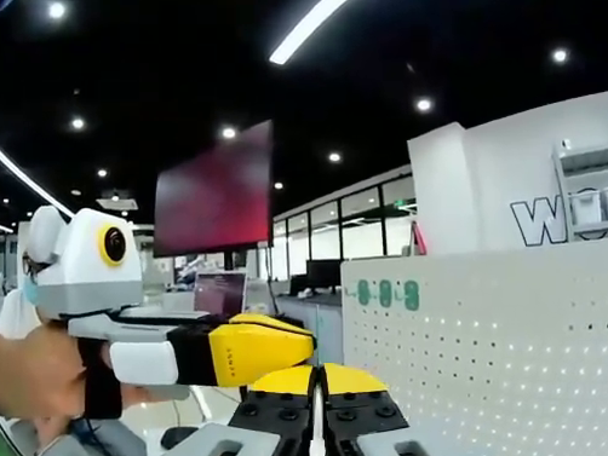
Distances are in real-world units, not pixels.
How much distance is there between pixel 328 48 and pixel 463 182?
6.049ft

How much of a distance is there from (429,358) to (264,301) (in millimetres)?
5027

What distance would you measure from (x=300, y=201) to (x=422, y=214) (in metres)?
3.53

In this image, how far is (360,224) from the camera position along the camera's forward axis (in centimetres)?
453.3

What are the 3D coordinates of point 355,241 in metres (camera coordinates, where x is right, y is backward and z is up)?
(0.941, -4.628, -0.241)

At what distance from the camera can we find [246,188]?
67.4 centimetres

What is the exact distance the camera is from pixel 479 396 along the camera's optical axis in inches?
8.59

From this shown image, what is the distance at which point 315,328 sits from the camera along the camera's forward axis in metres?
2.35

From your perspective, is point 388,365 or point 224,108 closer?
point 388,365

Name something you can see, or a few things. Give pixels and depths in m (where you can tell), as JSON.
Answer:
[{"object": "plate", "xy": [532, 358]}, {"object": "dark red screen", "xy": [216, 203], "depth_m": 0.730}]

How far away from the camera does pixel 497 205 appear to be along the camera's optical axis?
2.06 metres

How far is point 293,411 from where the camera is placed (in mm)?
64

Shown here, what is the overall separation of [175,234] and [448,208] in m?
2.47

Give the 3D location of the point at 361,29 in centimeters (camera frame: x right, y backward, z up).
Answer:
(46.4, -169.7, 175.1)

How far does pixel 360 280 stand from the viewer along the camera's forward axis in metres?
0.44

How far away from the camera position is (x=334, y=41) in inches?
73.51

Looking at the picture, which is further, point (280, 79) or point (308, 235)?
point (308, 235)
